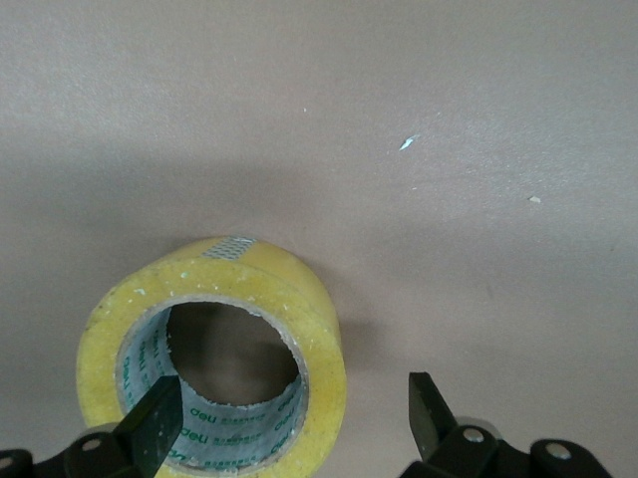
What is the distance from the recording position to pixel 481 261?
186 millimetres

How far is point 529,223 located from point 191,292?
0.15 meters

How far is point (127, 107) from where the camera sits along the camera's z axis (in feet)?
0.57

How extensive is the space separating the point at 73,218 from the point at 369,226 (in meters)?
0.14

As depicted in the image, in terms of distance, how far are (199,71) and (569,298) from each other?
206 millimetres

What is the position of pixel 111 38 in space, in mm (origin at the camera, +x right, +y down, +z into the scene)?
(-92, -89, 167)

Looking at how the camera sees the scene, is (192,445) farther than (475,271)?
No

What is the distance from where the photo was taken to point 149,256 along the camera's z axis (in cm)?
18.5

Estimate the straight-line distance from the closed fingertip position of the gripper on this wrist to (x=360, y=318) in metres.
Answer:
0.04

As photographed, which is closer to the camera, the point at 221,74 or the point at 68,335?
the point at 221,74

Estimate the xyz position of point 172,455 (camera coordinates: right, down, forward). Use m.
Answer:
(-0.060, 0.088, 0.155)

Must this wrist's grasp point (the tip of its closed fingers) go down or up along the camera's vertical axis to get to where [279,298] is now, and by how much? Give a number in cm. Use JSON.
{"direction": "up", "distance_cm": 3.9}

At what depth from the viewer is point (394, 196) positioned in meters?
0.18

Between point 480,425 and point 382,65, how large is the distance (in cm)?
14.5

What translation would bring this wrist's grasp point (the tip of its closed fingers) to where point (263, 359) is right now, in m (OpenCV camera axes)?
(-0.018, 0.000, 0.028)

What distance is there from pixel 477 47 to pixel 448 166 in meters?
0.05

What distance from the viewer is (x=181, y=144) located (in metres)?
0.18

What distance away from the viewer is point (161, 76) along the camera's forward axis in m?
0.17

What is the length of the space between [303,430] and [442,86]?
0.513 ft

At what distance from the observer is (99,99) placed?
172 mm

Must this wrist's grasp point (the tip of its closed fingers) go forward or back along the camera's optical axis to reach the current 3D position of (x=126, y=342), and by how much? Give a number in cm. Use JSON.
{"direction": "back", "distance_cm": 2.3}

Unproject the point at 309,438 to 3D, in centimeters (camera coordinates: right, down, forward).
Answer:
(-0.5, 7.6, 14.7)

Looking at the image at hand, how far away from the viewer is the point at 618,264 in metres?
0.19

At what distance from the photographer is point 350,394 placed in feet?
0.64
